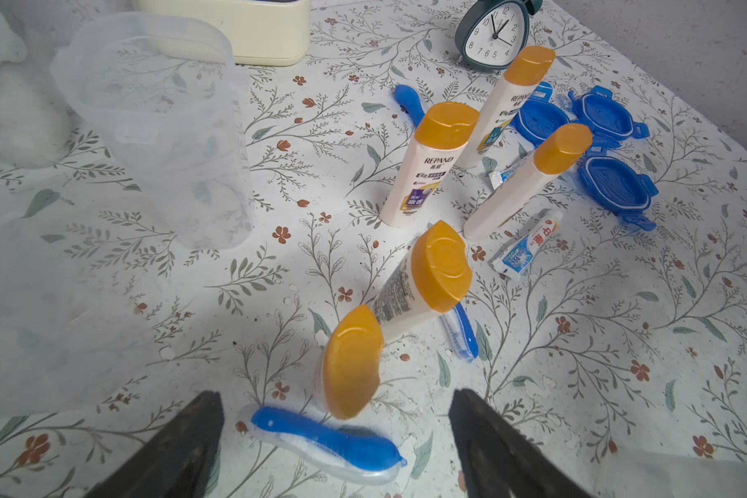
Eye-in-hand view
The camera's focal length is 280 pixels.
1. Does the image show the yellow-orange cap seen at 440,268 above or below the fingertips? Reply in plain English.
In the image, the yellow-orange cap seen at 440,268 is above the fingertips.
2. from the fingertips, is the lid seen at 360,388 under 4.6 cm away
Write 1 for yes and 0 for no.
1
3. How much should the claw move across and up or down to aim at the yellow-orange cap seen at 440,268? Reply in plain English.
Shift it 4.5 cm to the right and 2.0 cm up.
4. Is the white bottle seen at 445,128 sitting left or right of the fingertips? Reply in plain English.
Confirmed: right.
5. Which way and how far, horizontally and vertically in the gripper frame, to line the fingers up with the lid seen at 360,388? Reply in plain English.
In the tool frame, pointing the fingers straight at the lid seen at 360,388 calls for a shift of 0.7 cm to the right and 2.0 cm down.
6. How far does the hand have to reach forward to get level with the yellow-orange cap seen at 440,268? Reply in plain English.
Something like 5.1 cm.
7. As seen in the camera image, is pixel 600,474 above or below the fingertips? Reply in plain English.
In the camera image, pixel 600,474 is below the fingertips.
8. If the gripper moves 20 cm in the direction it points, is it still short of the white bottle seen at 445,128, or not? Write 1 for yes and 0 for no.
0
